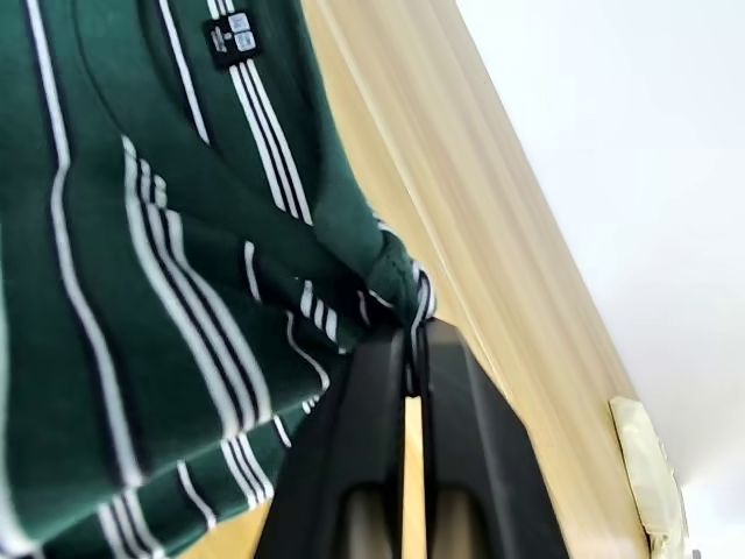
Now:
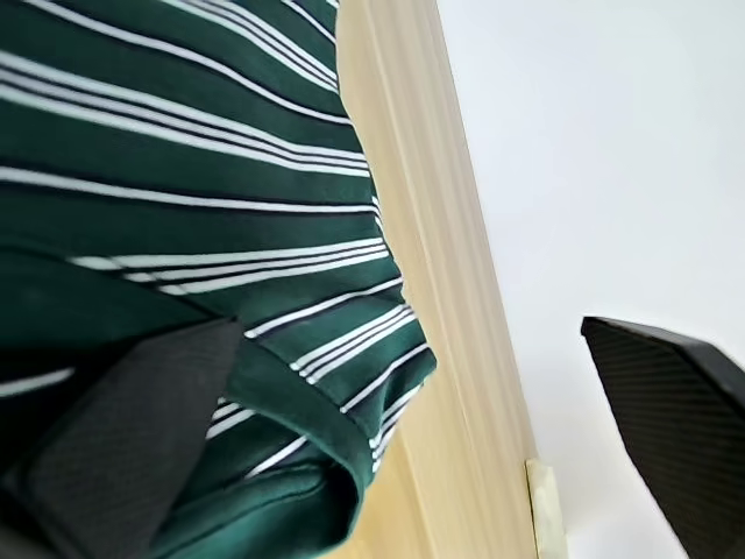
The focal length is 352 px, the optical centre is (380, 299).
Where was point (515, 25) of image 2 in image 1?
out of view
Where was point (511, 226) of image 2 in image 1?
[540, 144]
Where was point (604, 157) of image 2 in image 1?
[627, 34]
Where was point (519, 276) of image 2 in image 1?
[562, 196]
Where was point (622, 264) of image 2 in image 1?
[679, 150]
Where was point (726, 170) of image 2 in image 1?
out of view
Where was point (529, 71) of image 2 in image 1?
out of view
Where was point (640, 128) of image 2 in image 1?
out of view
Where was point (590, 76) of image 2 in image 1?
out of view
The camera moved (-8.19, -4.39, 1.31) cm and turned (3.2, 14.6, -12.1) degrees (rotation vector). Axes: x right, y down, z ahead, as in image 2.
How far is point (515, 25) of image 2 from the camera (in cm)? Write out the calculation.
Match in image 1: out of view, so can't triangulate
Depth by eye: about 53.3 cm
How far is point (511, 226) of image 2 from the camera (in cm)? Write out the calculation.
Match in image 1: (540, 144)
Lens distortion: small
Corrected for the turn = (540, 144) rotated by (-3.2, -14.6, 12.1) degrees = (463, 203)
Disparity in x = 463 - 511 = -48 px
Pixels from centre = 463 - 380 = 83 px
Depth = (focal length * move right - pixels from centre * move ahead) / disparity = (352 * (-8.19) - 83 * 1.31) / (-48) = (-2882.88 - 108.73) / (-48) = -2991.61 / (-48) = 62.3 cm
